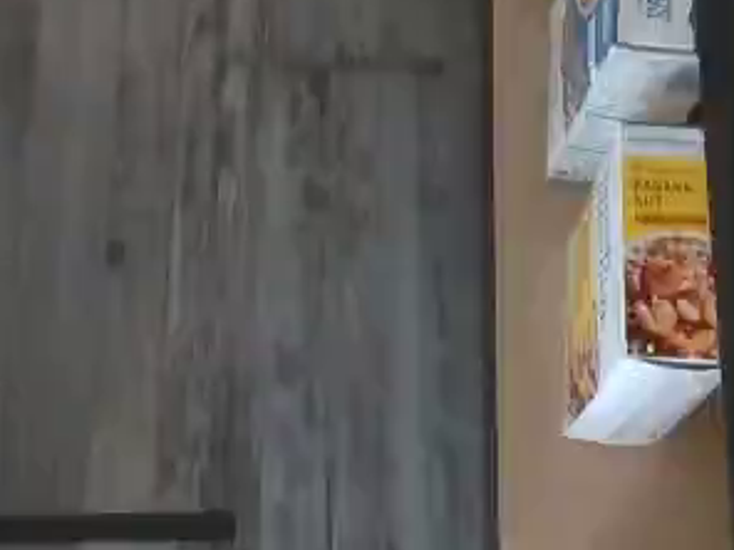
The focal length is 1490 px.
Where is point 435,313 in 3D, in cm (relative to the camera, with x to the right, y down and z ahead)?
(4.7, 2.7, 104.9)

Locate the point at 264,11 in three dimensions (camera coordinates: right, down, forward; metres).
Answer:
(-0.077, -0.198, 1.112)

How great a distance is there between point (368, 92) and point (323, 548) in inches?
12.94

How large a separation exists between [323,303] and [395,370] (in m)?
0.069

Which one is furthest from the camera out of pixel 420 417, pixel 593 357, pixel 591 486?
pixel 420 417

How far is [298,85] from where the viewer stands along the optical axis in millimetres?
1095

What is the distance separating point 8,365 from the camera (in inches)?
40.89

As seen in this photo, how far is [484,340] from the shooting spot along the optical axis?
1045 mm

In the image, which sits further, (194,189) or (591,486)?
(194,189)

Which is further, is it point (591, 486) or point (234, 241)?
point (234, 241)

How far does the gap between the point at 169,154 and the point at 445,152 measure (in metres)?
0.201

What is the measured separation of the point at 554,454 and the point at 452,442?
0.093 meters

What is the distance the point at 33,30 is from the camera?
3.631 ft

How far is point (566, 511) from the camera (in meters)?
0.945

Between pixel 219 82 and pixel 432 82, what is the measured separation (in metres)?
0.158

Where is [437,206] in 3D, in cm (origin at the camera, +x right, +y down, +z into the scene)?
(5.1, -4.9, 107.0)

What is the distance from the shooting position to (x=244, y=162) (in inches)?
42.50

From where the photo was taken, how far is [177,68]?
43.27 inches

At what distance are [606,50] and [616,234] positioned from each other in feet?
0.401

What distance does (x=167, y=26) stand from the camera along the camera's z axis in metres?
1.109

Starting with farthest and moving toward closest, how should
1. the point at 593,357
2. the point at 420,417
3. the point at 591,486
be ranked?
the point at 420,417 > the point at 591,486 > the point at 593,357

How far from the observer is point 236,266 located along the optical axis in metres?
1.058
